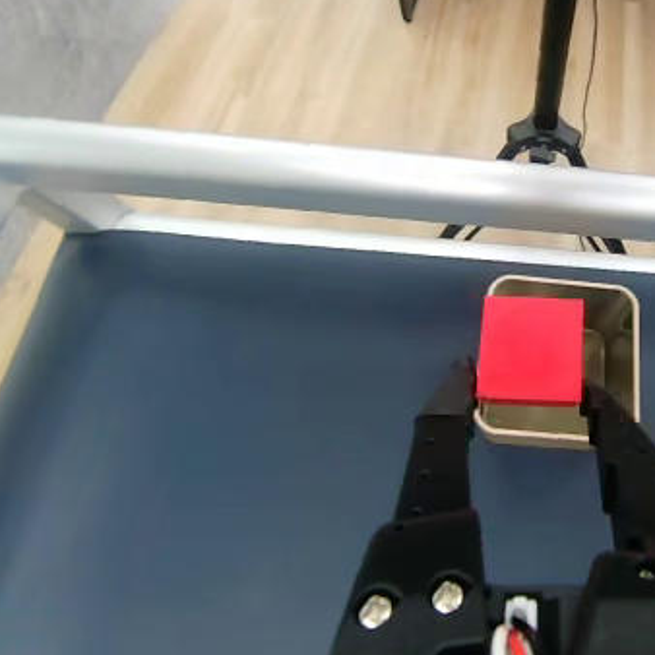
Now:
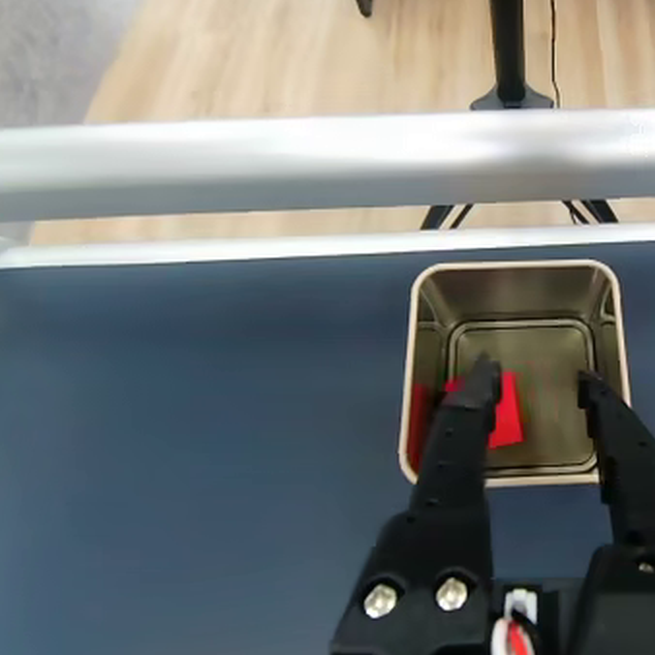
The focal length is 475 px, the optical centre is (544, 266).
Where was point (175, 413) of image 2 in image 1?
[261, 368]
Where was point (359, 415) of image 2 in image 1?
[410, 388]
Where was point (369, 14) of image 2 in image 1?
[409, 20]
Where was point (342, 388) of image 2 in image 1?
[397, 364]
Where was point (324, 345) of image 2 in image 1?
[386, 328]
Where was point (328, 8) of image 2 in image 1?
[371, 9]
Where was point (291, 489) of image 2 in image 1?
[351, 440]
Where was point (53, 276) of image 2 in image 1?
[167, 244]
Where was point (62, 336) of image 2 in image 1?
[172, 294]
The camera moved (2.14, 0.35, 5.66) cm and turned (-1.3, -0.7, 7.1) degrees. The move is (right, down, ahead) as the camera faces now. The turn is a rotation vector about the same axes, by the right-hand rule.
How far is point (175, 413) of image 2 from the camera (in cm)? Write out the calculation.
Same point in image 1: (261, 368)
Lens distortion: small
With the camera's turn undone = (261, 368) rotated by (1.3, 0.7, -7.1) degrees = (284, 389)
Parallax in x = 284 - 175 = 109 px
Pixels from centre = 284 - 544 = -260 px
Depth = (focal length * move right - pixels from centre * move ahead) / parallax = (475 * 2.14 - (-260) * 5.66) / 109 = (1016.5 - (-1471.6)) / 109 = 2488.1 / 109 = 22.8 cm
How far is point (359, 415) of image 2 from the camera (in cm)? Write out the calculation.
Same point in image 1: (410, 388)
Lens distortion: small
With the camera's turn undone = (410, 388) rotated by (1.3, 0.7, -7.1) degrees = (432, 391)
Parallax in x = 432 - 359 = 73 px
Pixels from centre = 432 - 544 = -112 px
Depth = (focal length * move right - pixels from centre * move ahead) / parallax = (475 * 2.14 - (-112) * 5.66) / 73 = (1016.5 - (-633.92)) / 73 = 1650.42 / 73 = 22.6 cm
